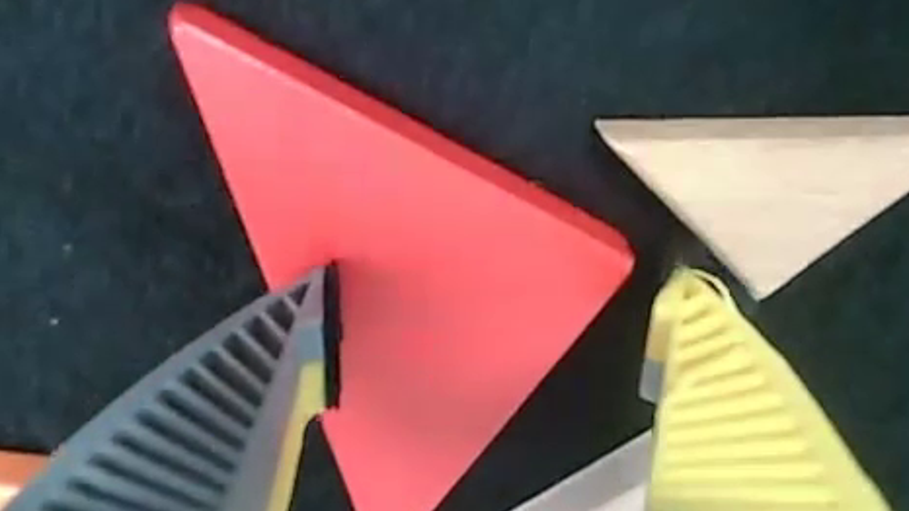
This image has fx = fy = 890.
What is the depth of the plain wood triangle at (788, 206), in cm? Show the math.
Actual span: about 2.3 cm
Opposite edges: (787, 118), (789, 282)
Span in the image = sqrt((789 - 787)^2 + (282 - 118)^2) = 164 px
Depth = focal length * actual span / span in the image = 890 * 2.3 / 164 = 12.5 cm
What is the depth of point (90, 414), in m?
0.132
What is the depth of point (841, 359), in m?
0.135
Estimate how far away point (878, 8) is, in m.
0.111
